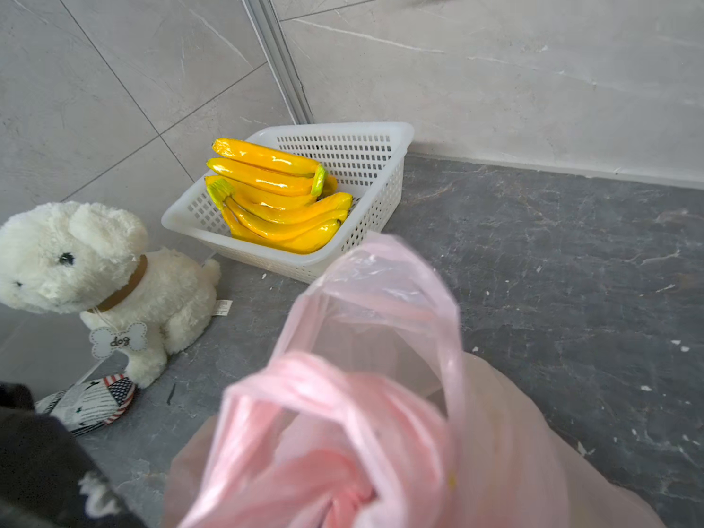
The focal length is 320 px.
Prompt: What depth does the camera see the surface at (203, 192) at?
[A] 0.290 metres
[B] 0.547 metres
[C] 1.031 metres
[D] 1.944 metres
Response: [B] 0.547 metres

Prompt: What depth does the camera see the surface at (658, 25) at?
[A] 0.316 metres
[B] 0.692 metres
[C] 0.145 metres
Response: [A] 0.316 metres

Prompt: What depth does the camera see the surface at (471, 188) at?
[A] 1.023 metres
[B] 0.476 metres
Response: [B] 0.476 metres

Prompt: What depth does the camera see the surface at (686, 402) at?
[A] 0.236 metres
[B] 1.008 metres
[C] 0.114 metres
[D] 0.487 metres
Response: [A] 0.236 metres

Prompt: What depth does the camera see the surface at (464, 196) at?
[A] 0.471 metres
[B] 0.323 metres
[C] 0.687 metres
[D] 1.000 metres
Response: [A] 0.471 metres

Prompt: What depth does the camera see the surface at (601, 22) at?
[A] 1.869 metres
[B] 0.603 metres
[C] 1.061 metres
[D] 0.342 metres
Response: [D] 0.342 metres

